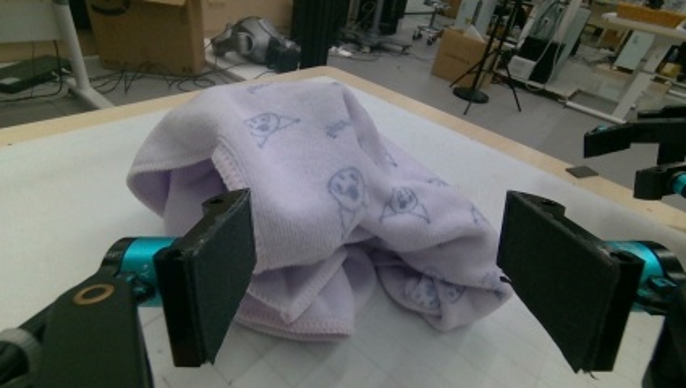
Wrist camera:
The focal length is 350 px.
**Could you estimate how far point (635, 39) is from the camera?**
369.6 centimetres

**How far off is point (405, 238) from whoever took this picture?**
18.6 centimetres

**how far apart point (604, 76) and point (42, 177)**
447.1 centimetres

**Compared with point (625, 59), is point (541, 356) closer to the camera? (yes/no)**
yes

